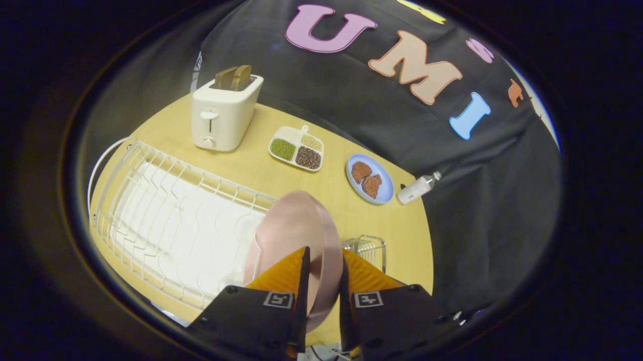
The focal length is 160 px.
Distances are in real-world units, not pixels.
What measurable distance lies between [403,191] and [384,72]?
0.529m

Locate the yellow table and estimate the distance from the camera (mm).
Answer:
[321, 188], 429 mm

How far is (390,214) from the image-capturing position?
1.628 feet

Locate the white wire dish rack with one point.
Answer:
(171, 220)

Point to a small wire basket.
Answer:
[369,247]

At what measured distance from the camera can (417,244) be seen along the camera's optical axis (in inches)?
19.23

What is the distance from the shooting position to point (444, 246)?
664mm

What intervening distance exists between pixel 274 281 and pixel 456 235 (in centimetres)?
96.3

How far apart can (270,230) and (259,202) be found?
111mm

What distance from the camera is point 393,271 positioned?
38.2cm

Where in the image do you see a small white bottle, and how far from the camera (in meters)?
(417, 188), 0.497 meters

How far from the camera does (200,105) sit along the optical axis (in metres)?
0.209

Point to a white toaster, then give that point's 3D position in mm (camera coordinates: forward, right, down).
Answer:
(223, 113), at (242, -197, -165)

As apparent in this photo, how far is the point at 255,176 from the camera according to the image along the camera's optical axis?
359 millimetres

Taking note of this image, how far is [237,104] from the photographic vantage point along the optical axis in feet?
0.804

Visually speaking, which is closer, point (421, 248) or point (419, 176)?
point (421, 248)

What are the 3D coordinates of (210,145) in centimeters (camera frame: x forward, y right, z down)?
(29.8, -26.2, -11.1)

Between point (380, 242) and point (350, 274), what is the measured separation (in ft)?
1.208

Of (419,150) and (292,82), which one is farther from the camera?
(419,150)

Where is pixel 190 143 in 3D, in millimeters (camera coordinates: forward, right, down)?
(306, -352, -131)

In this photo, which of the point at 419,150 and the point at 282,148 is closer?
the point at 282,148

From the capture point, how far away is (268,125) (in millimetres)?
471

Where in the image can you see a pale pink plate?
(294, 230)
